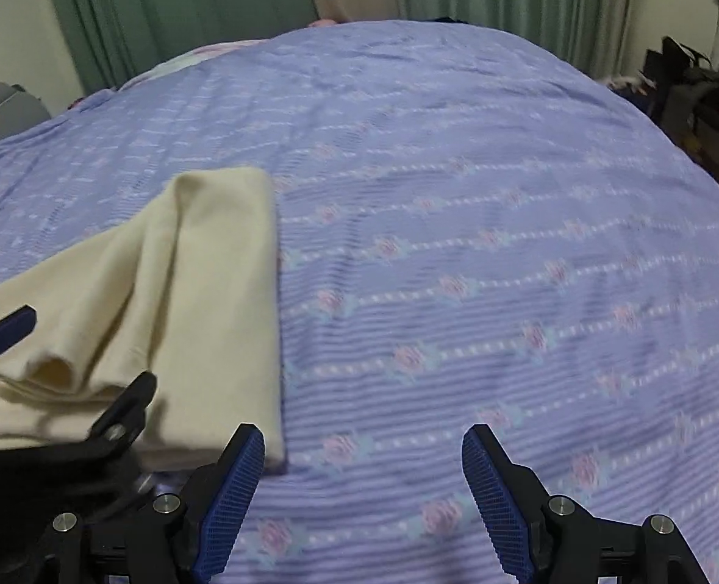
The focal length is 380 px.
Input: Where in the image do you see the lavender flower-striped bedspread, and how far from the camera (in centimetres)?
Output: 510,250, 27.8 cm
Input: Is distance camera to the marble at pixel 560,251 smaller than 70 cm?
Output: I can't see the marble here.
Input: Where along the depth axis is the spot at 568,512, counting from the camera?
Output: It's roughly 6.5 cm from the lens.
